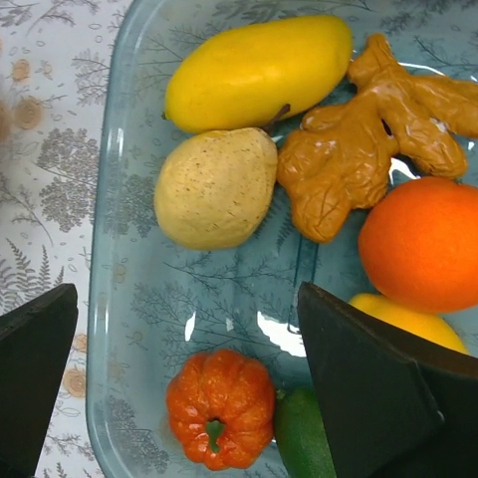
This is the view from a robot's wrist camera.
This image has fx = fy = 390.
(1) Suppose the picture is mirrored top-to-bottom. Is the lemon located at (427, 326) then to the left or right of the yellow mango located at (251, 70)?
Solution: right
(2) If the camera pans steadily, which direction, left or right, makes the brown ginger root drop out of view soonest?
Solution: left
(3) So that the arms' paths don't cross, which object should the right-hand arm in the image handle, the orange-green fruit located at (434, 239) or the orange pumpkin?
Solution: the orange-green fruit
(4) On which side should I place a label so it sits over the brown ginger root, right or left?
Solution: right
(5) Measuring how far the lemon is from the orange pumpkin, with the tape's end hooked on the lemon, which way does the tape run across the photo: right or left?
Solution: left
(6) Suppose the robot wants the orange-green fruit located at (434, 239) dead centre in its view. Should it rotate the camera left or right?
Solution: right
